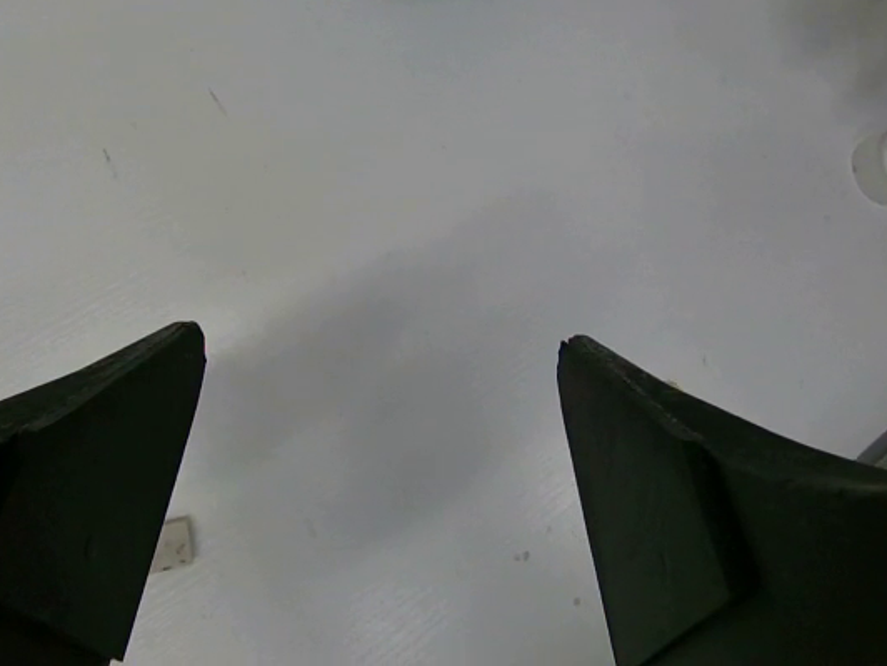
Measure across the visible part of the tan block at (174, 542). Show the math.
Physical span ≈ 2.3 cm
Endpoints: (174, 518), (174, 568)
Span in the image = 568 - 518 = 50 px
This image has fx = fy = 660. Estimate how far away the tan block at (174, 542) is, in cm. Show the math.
Distance = focal length · physical span / span in the image = 660 · 2.3 / 50 = 30.4 cm
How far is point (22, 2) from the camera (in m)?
0.336
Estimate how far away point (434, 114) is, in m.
0.384
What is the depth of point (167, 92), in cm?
34.7
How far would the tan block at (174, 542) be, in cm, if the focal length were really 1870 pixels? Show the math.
Distance = focal length · physical span / span in the image = 1870 · 2.3 / 50 = 86.0 cm
